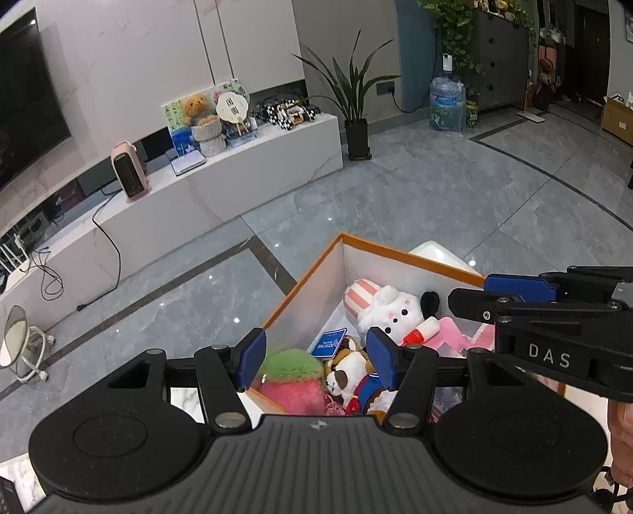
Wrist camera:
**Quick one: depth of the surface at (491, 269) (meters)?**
About 0.929 m

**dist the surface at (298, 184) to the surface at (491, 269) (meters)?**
About 1.000 m

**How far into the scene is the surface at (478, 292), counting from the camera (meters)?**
About 0.155 m

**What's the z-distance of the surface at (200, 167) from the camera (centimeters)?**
About 115.9 cm

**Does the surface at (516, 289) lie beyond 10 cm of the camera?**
Yes

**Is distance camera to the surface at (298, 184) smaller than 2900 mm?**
Yes

